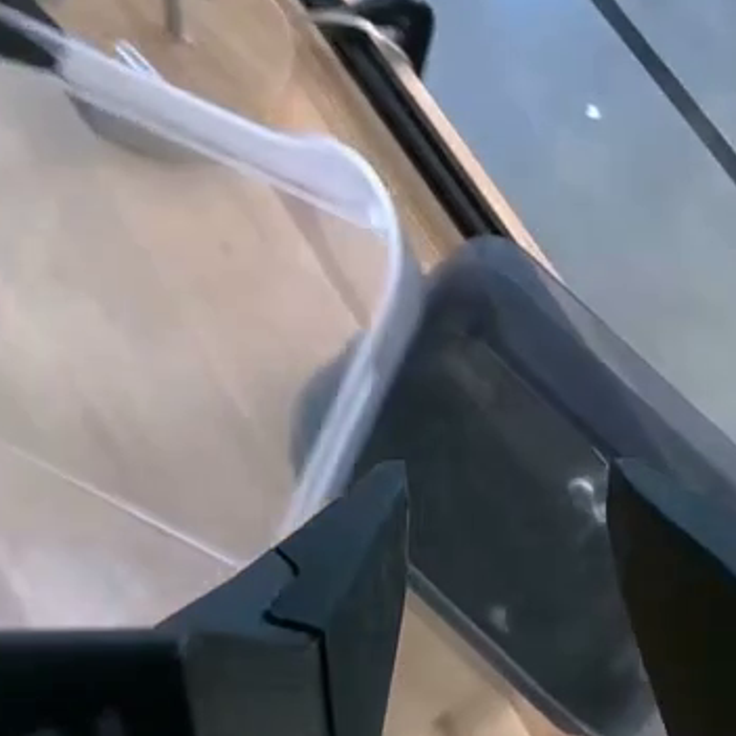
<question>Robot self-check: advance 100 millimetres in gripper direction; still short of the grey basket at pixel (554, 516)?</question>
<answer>Yes</answer>
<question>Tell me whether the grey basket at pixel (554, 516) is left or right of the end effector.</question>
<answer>right</answer>
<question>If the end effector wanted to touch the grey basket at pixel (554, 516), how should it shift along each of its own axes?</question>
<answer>51 millimetres right, 163 millimetres down and 248 millimetres forward</answer>
